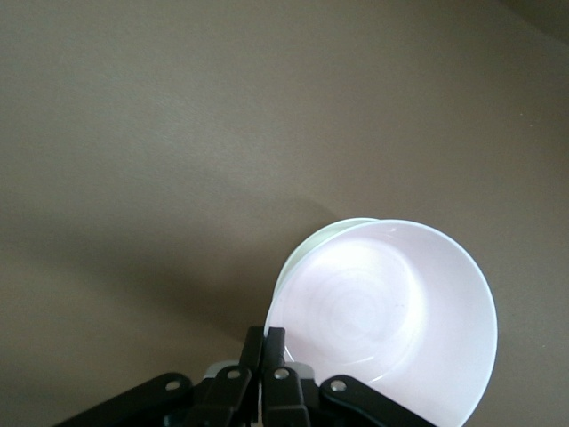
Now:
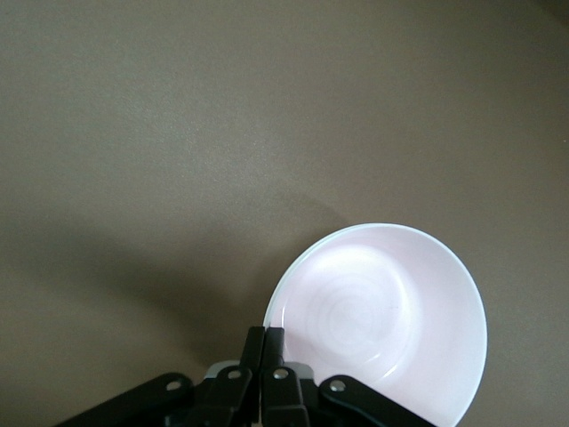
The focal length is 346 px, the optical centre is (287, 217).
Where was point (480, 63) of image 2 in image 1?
[448, 50]
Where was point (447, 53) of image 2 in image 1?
[420, 42]
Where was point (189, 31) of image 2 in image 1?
[206, 32]
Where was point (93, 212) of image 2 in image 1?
[136, 183]
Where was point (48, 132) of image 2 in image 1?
[97, 120]
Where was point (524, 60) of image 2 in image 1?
[485, 46]
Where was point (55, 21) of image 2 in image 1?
[99, 29]
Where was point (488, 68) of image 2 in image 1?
[454, 53]
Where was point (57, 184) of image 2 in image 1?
[106, 162]
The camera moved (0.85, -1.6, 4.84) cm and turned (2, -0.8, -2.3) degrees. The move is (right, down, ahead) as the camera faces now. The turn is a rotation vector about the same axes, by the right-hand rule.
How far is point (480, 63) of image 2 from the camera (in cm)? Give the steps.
Same point in image 1: (448, 50)
Lens distortion: small
Without the rotation = (448, 50) rotated by (-2, 0.8, 2.3) degrees = (458, 70)
Disparity in x = 458 - 480 = -22 px
Pixels from centre = 458 - 287 = 171 px
Depth = (focal length * move right - pixels from centre * move ahead) / disparity = (346 * 0.85 - 171 * 4.84) / (-22) = (294.1 - 827.64) / (-22) = -533.54 / (-22) = 24.3 cm
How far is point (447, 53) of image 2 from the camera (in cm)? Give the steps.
Same point in image 1: (420, 42)
Lens distortion: small
Without the rotation = (420, 42) rotated by (-2, 0.8, 2.3) degrees = (430, 61)
Disparity in x = 430 - 447 = -17 px
Pixels from centre = 430 - 287 = 143 px
Depth = (focal length * move right - pixels from centre * move ahead) / disparity = (346 * 0.85 - 143 * 4.84) / (-17) = (294.1 - 692.12) / (-17) = -398.02 / (-17) = 23.4 cm
